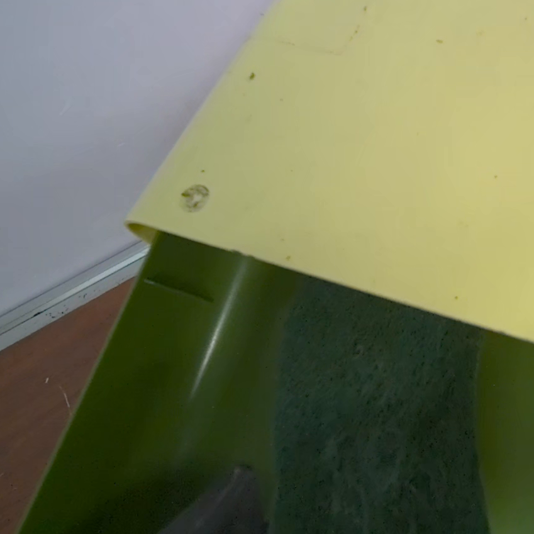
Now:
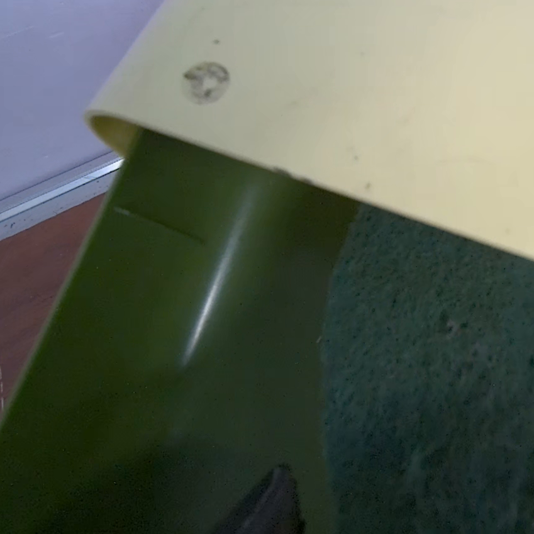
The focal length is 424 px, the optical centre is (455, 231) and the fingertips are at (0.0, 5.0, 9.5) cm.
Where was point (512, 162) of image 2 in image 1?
[385, 233]
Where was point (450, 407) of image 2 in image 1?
[357, 406]
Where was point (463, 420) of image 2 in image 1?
[366, 415]
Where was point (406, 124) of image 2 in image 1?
[316, 214]
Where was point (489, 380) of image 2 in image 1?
[383, 386]
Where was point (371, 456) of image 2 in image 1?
[302, 443]
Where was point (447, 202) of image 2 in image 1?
[337, 265]
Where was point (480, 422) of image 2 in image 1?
[377, 416]
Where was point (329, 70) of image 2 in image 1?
[272, 182]
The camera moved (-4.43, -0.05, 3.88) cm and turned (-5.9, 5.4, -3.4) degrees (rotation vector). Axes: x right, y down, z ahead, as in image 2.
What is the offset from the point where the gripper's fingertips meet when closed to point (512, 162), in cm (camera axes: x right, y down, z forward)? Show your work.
Match in image 1: (385, 233)
Lens distortion: small
Without the rotation = (385, 233) rotated by (5.9, -5.4, 3.4) degrees = (344, 183)
Shift in x = 344 - 512 = -168 px
Pixels from centre = 344 - 455 = -111 px
Depth = (focal length * move right - pixels from centre * move ahead) / shift = (424 * (-4.43) - (-111) * 3.88) / (-168) = (-1878.32 - (-430.68)) / (-168) = -1447.64 / (-168) = 8.6 cm
Right of the camera = (x - centre x) * depth / focal length = (512 - 455) * 8.6 / 424 = 1.2 cm
Down from the camera = (y - centre y) * depth / focal length = (162 - 231) * 8.6 / 424 = -1.4 cm
From the fingertips = (right, down, depth) - fingertips = (1.2, -1.4, 8.6) - (0.0, 5.0, 9.5) = (1.2, -6.4, -0.9) cm
If I closed now, would that point be between the fingertips? no
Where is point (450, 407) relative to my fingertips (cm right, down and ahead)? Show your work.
Match in image 1: (357, 406)
Lens distortion: small
Without the rotation = (357, 406) rotated by (5.9, -5.4, 3.4) degrees = (309, 354)
Shift in x = 309 - 450 = -141 px
Pixels from centre = 309 - 455 = -146 px
Depth = (focal length * move right - pixels from centre * move ahead) / shift = (424 * (-4.43) - (-146) * 3.88) / (-141) = (-1878.32 - (-566.48)) / (-141) = -1311.84 / (-141) = 9.3 cm
Right of the camera ~ -0.1 cm
Down from the camera ~ 3.6 cm
From the fingertips = (right, down, depth) - fingertips = (-0.1, 3.6, 9.3) - (0.0, 5.0, 9.5) = (-0.1, -1.4, -0.2) cm
If I closed now, would that point be between the fingertips? maybe
